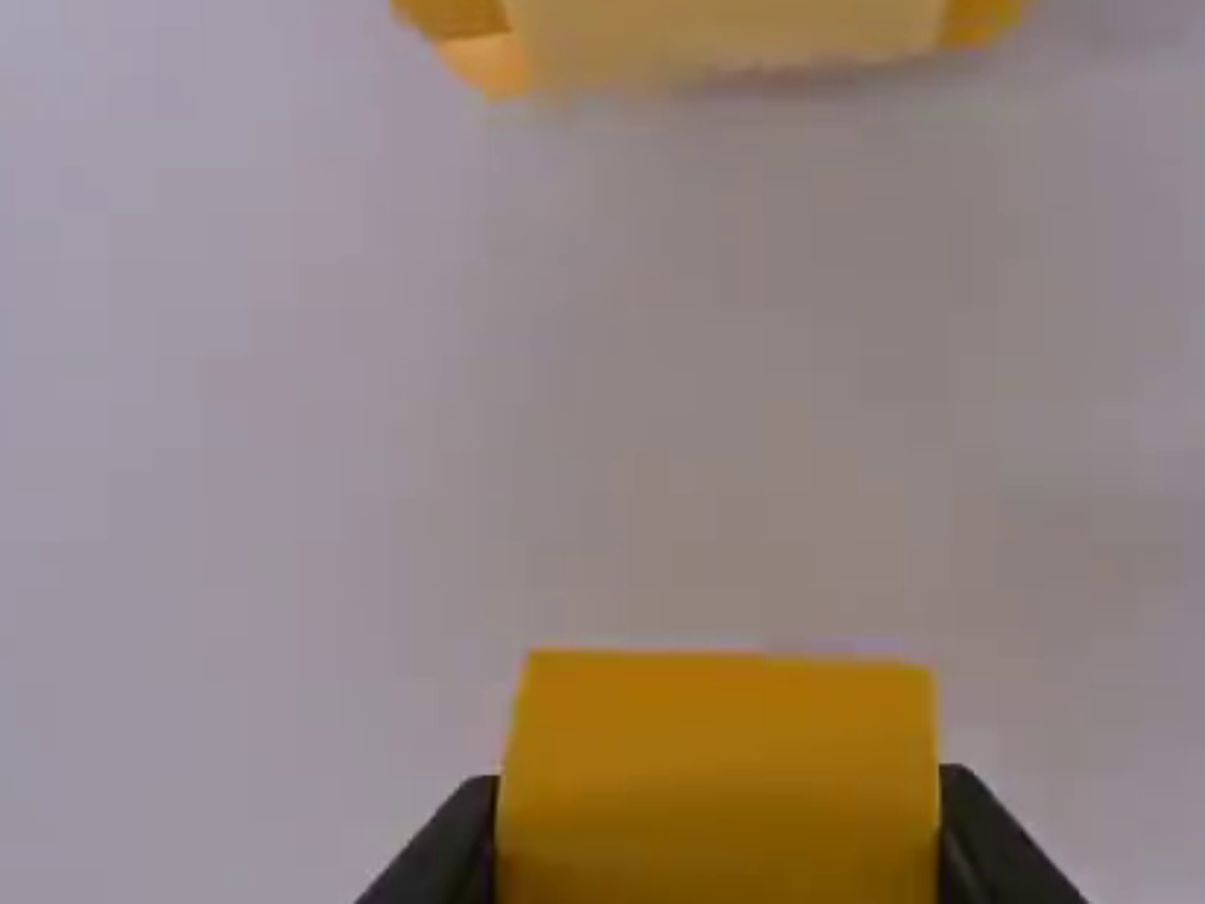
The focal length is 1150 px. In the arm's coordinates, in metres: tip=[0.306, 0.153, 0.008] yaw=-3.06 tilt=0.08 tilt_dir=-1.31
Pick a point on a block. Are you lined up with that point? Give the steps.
Block: at (720, 841)
Where the gripper would land: (728, 835)
Gap right in the picture ≈ 0.000 m
Gap up in the picture ≈ 0.010 m
Picture right, in the arm's axes = (cos(yaw), sin(yaw)) = (cos(-3.06), sin(-3.06)) = (-0.997, -0.082)
Picture up, in the arm's axes = (-sin(yaw), cos(yaw)) = (0.082, -0.997)
Move = gap right × picture right + gap up × picture up = 0.000 × (-0.997, -0.082) + 0.010 × (0.082, -0.997) = (0.001, -0.010) m
Goal = tip + move = (0.306, 0.153) + (0.001, -0.010) = (0.307, 0.143) m
Length of the move = √(0.001² + (-0.010)²) = 0.010 m
Lined up (within 0.02 m)? 0.010 < 0.02, so yes
